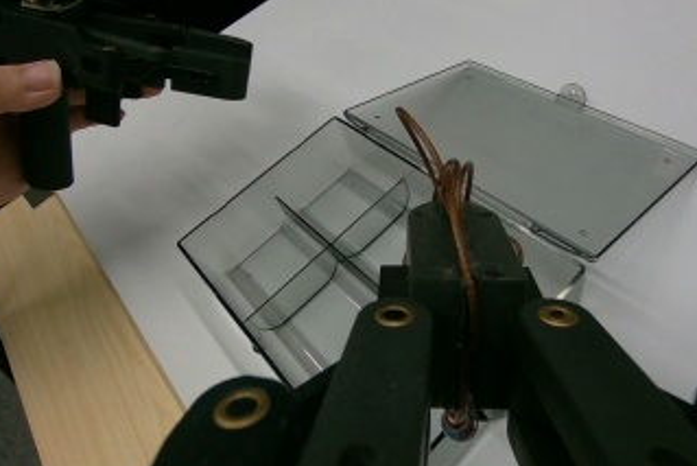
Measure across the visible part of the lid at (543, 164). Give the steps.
Actual size ≈ 18.6 cm
Opposite edges: (376, 98), (650, 207)
Apparent size = sqrt((650 - 376)^2 + (207 - 98)^2) = 295 px
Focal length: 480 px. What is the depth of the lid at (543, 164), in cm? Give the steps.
Distance = focal length * actual size / apparent size = 480 * 18.6 / 295 = 30.3 cm
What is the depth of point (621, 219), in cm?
26.1
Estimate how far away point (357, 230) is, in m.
0.275
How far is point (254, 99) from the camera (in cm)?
41.9
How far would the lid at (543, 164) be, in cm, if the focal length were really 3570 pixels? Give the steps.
Distance = focal length * actual size / apparent size = 3570 * 18.6 / 295 = 225.1 cm
